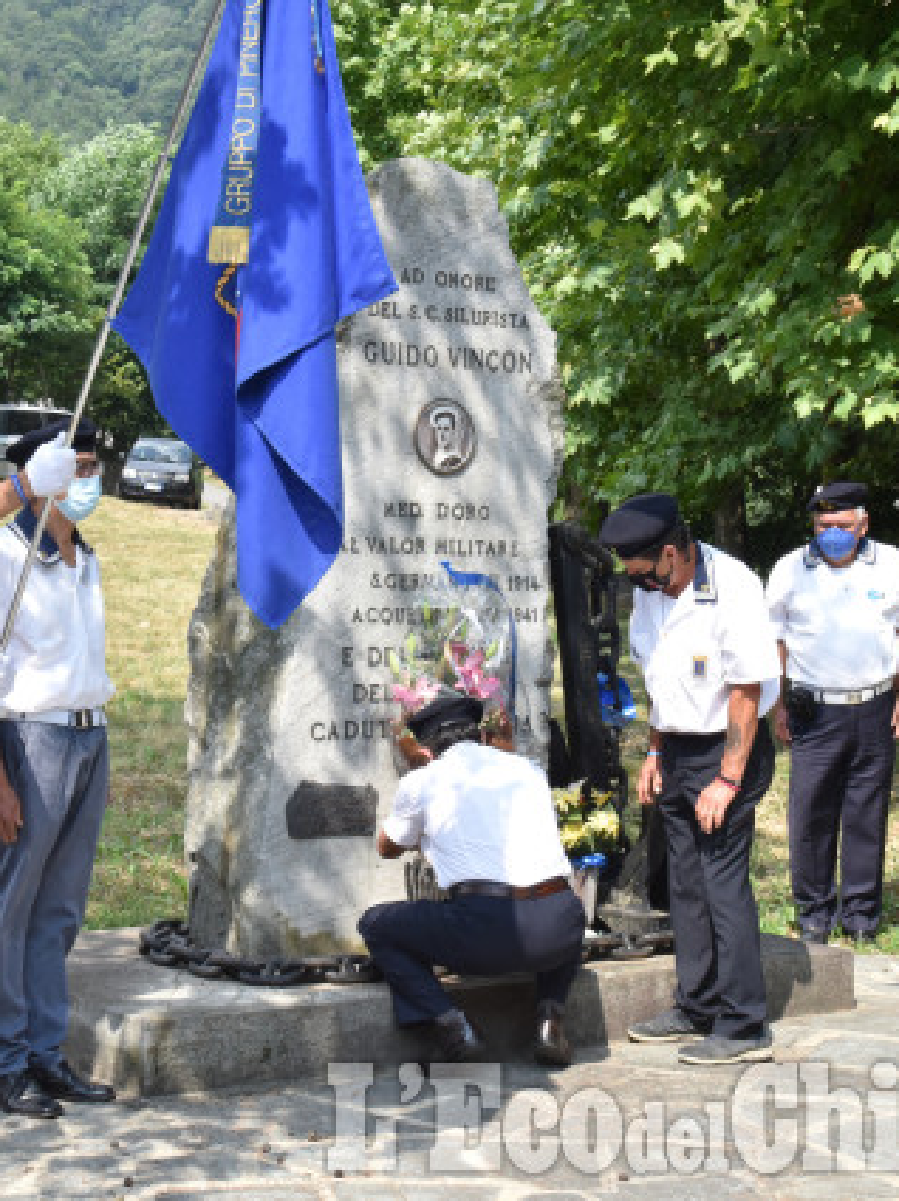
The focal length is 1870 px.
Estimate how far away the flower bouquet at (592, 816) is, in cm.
759.0
